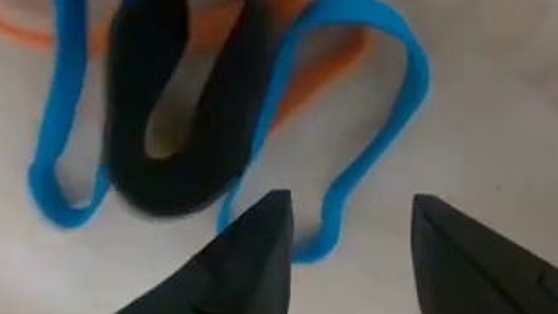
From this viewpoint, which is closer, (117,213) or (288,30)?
(288,30)

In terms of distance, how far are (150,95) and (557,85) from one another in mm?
83

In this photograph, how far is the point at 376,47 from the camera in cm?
10.7

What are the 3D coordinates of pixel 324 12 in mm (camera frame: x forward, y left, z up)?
(95, -8, 26)

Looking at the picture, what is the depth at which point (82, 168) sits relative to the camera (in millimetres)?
125

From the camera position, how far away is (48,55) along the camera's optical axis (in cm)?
10.9

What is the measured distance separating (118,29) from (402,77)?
0.058m

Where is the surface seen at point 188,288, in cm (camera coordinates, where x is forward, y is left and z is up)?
(6.7, 1.1, -1.6)

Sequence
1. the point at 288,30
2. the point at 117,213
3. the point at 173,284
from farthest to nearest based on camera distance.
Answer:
the point at 117,213 > the point at 288,30 > the point at 173,284

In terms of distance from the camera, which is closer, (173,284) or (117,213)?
(173,284)

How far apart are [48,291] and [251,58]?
0.096m

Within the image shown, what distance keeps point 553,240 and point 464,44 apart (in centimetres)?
6.2

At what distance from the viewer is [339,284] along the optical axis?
0.475 ft

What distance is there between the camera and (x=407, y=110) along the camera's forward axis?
113mm

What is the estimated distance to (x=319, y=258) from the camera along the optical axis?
0.137 m

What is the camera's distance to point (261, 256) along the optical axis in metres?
0.076

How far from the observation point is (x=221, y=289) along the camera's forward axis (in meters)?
0.067

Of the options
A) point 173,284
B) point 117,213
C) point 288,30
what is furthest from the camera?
point 117,213

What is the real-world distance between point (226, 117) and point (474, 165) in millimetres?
60

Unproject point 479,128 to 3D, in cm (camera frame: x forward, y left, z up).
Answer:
(11.7, -4.4, 0.6)

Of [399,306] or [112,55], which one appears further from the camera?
[399,306]

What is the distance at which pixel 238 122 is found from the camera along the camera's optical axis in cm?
9.7
